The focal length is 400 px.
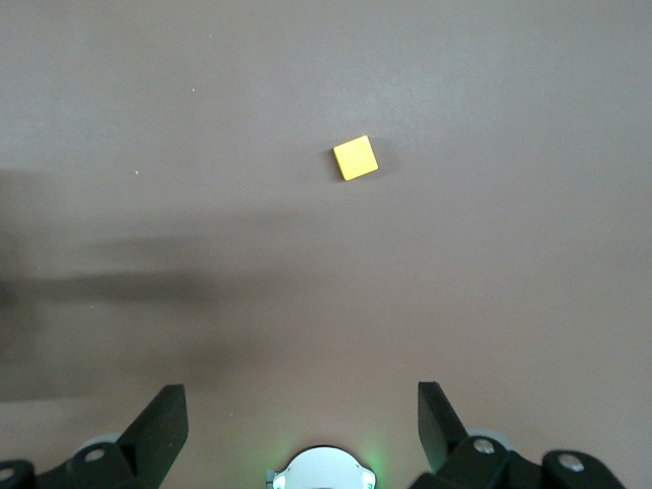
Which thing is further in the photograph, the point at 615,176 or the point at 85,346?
the point at 85,346

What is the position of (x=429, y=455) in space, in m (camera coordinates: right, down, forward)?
(0.036, 0.074, 0.139)

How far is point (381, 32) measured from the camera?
0.554 metres

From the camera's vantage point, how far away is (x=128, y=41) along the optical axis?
552 mm

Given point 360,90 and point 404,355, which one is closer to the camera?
point 360,90

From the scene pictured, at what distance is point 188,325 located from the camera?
658mm

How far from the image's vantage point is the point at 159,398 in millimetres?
144

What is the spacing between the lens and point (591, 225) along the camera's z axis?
627 millimetres

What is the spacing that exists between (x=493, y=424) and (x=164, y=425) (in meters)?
0.733

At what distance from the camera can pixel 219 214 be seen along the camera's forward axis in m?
0.614

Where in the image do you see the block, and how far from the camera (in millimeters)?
(356, 158), 552 millimeters

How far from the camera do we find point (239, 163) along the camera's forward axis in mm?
596

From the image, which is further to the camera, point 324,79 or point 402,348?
point 402,348

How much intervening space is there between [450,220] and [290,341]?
1.082ft

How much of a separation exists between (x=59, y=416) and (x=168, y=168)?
49.4cm

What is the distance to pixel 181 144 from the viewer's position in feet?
1.926

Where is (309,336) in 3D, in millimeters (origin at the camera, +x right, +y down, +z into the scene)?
(-33, 153, 666)

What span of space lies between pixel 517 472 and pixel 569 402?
752mm
